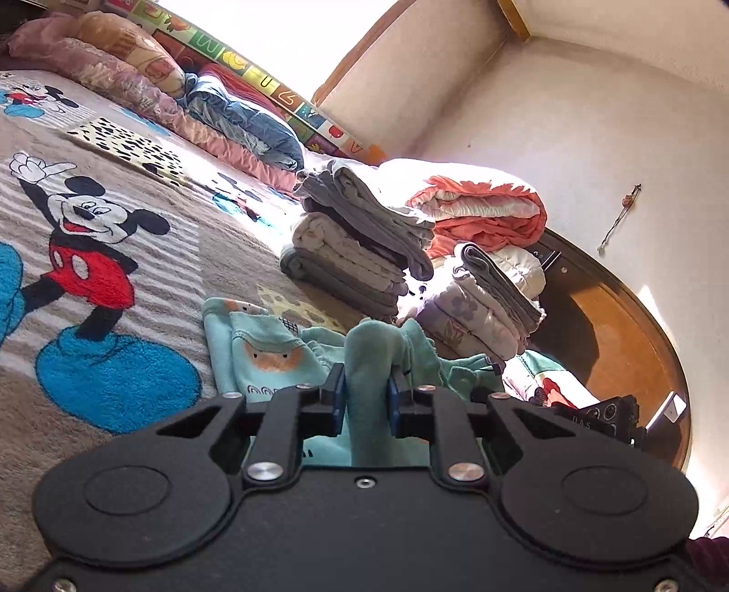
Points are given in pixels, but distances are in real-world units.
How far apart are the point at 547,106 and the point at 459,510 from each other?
212.8 cm

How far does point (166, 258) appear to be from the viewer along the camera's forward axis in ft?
1.017

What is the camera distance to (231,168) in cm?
104.8

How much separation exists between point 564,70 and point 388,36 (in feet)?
3.611

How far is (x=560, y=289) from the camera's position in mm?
1210

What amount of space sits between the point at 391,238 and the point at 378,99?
159.0cm

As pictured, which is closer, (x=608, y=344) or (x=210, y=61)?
(x=608, y=344)

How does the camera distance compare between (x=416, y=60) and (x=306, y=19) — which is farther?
(x=416, y=60)

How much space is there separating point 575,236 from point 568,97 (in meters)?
0.901

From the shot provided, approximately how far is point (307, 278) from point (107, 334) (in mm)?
379

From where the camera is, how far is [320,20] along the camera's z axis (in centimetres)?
133.3

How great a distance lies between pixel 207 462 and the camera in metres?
0.058

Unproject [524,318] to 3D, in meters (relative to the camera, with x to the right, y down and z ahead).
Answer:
(0.338, 0.053, 0.670)

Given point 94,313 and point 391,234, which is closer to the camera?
point 94,313

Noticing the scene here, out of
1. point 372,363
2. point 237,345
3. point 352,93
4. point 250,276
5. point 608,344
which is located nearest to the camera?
point 372,363

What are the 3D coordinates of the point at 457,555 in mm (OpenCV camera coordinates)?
(14, 40, 39)

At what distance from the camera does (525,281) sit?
1.027 metres

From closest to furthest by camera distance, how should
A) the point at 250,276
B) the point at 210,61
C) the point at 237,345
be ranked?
the point at 237,345
the point at 250,276
the point at 210,61

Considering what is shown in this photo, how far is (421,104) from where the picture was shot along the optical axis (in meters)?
1.924

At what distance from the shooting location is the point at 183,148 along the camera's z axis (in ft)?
2.742

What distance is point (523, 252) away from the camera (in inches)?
42.93

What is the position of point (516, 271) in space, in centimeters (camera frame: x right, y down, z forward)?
(48.8, -7.1, 103.1)

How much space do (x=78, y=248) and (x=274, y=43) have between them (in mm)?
1652
